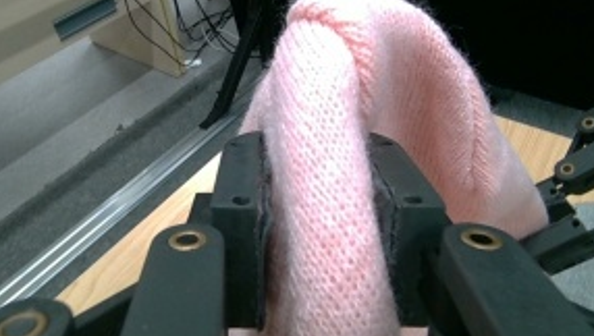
The spot at <65, 185> — depth? -> ~1.30 meters
Where along the depth axis is the spot at <127, 154>, counting from the camera? -> ~1.37 meters
Say the depth of the spot at <578, 77>. -> ~1.20 meters
Find out if the spot at <133, 88> is farther than 0.8 meters from the camera
Answer yes or no. -> yes
